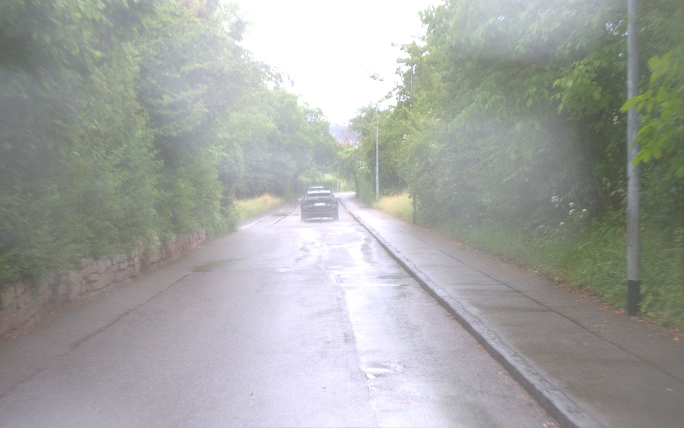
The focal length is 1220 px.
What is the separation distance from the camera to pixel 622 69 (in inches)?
632

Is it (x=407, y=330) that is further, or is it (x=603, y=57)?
(x=603, y=57)

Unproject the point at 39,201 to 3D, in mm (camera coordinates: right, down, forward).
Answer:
(-3200, -86, 13021)

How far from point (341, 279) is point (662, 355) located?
12.0 meters

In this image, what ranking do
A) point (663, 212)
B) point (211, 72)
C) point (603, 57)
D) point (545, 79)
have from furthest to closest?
point (211, 72)
point (545, 79)
point (603, 57)
point (663, 212)

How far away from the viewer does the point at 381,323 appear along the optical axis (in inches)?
567

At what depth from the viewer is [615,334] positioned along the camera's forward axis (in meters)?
11.7

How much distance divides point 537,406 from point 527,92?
29.1 ft

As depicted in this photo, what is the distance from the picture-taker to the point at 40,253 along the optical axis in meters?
13.5

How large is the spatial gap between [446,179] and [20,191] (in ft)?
66.0

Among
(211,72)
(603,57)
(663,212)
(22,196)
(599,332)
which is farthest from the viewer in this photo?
(211,72)

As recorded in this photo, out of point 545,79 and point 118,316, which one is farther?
point 545,79

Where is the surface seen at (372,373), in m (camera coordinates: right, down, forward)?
(0.29, 1.41, 10.57)

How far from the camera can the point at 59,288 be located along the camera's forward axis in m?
14.5

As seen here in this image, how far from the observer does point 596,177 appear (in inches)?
731

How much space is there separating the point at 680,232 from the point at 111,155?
7884 mm

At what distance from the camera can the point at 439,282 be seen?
19.2 meters

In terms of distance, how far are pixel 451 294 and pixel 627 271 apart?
3277 millimetres

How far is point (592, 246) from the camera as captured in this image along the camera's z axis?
17.1 metres

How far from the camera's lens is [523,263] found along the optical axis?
2163 cm

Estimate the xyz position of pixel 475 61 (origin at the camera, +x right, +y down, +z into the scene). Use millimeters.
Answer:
(1936, -2106, 17429)

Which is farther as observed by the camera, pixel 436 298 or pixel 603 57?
pixel 436 298

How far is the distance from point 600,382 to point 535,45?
8227 millimetres
